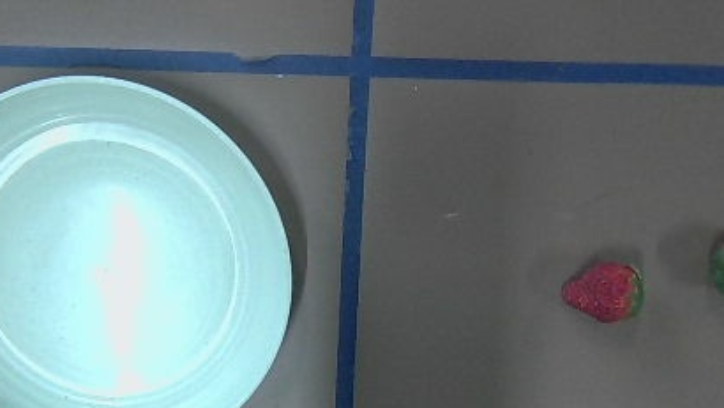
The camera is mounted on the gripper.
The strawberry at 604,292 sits 41.3 centimetres from the camera.
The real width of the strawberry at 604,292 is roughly 3.9 centimetres.
